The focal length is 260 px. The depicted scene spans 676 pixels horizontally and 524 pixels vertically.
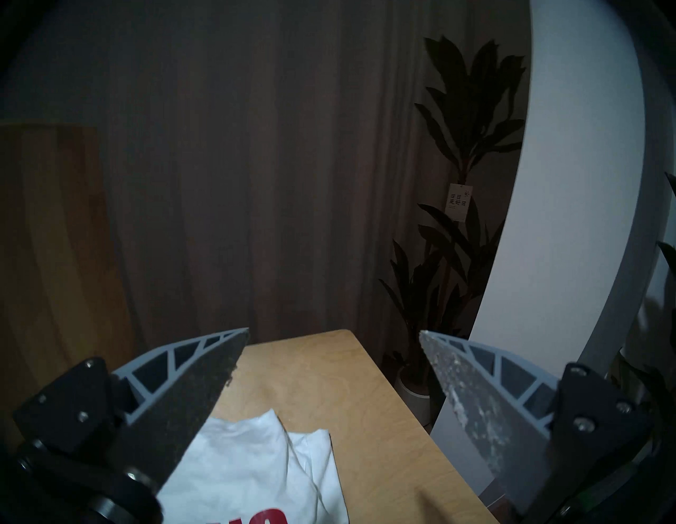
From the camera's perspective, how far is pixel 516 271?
413 millimetres

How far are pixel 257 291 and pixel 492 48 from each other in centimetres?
120.4

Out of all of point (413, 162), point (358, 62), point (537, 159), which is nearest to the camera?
point (537, 159)

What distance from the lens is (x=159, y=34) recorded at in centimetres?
62.5

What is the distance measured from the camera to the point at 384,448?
1.077 ft

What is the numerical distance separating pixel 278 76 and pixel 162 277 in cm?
80.3

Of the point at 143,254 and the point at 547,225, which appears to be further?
the point at 143,254

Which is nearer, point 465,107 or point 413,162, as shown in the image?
point 465,107

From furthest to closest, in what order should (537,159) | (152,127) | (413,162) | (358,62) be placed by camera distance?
(413,162), (358,62), (152,127), (537,159)

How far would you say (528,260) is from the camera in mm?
392

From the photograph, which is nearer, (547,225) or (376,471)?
(376,471)

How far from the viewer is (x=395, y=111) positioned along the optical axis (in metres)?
1.01

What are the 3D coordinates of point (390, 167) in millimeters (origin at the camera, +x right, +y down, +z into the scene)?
(244, -400, 1084)

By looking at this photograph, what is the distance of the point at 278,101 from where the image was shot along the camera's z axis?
0.83 metres

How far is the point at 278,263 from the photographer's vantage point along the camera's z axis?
3.300 ft

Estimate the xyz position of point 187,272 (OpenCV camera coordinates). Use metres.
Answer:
(-0.520, 0.043, 0.880)

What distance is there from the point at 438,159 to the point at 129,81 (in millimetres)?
1247

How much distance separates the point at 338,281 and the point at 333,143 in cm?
57.4

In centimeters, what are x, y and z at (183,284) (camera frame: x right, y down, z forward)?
(-54.3, 8.9, 88.6)

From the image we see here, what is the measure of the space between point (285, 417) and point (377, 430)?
13.9cm

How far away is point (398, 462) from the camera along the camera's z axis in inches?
12.09

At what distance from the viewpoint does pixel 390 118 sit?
1.00 m

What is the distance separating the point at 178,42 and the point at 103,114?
0.33 m
